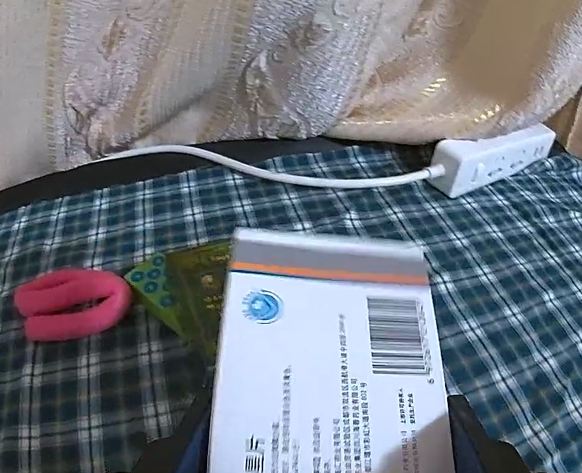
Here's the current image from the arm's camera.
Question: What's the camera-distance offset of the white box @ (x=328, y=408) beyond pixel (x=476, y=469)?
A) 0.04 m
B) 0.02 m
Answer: B

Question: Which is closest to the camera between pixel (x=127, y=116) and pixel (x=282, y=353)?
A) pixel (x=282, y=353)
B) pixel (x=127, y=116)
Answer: A

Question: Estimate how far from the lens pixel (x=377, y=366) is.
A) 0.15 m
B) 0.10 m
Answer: B

